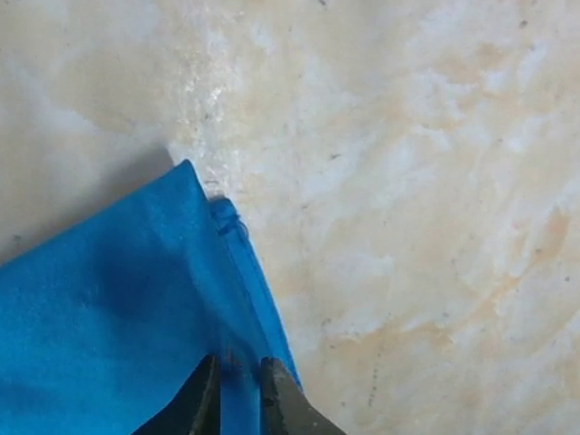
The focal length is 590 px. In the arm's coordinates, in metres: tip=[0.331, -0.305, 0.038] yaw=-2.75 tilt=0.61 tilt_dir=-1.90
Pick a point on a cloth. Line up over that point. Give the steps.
Cloth: at (10, 378)
Where the gripper would land: (220, 349)
Gap right in the image ≈ -0.054 m
Gap up in the image ≈ 0.001 m
Image right, in the arm's axes = (cos(yaw), sin(yaw)) = (cos(-2.75), sin(-2.75)) = (-0.924, -0.382)
Image up, in the arm's axes = (-sin(yaw), cos(yaw)) = (0.382, -0.924)
Move = gap right × image right + gap up × image up = -0.054 × (-0.924, -0.382) + 0.001 × (0.382, -0.924) = (0.050, 0.020) m
Goal = tip + move = (0.331, -0.305) + (0.050, 0.020) = (0.381, -0.285) m
Length of the move = √(0.050² + 0.020²) = 0.054 m
Lined up already (within 0.02 m)? 0.054 ≥ 0.02, so no
